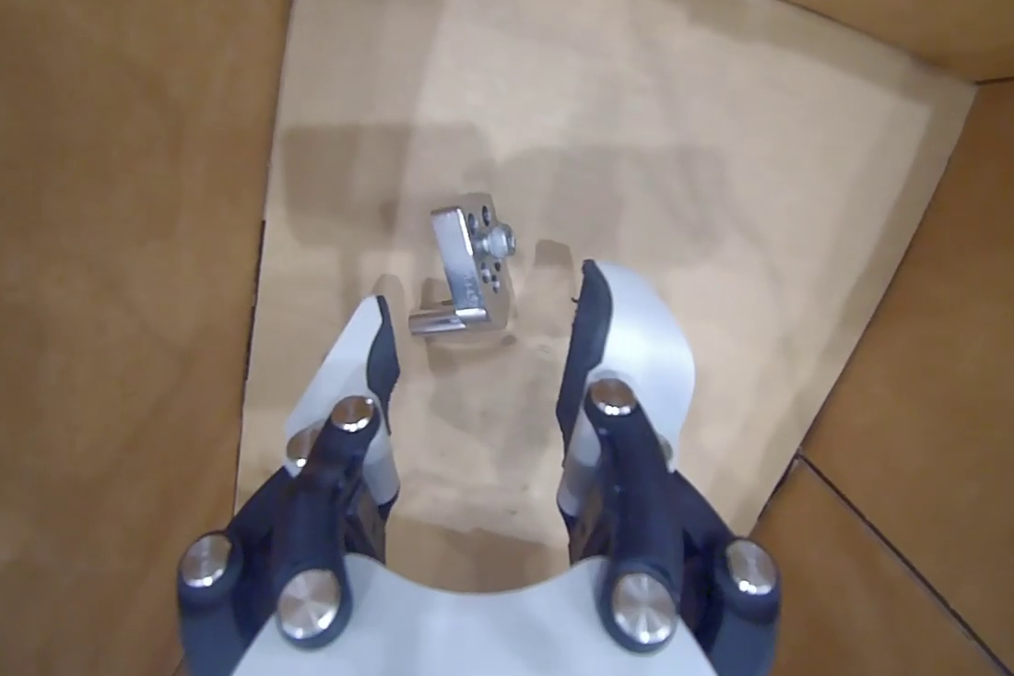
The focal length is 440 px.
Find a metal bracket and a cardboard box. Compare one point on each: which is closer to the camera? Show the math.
Metal bracket: at (471, 272), depth ≈ 12.7 cm
Cardboard box: at (100, 107), depth ≈ 7.9 cm
Depths: 7.9 < 12.7
Closer: cardboard box
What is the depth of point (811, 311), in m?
0.151
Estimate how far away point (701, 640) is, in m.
0.060
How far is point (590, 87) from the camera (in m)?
0.133
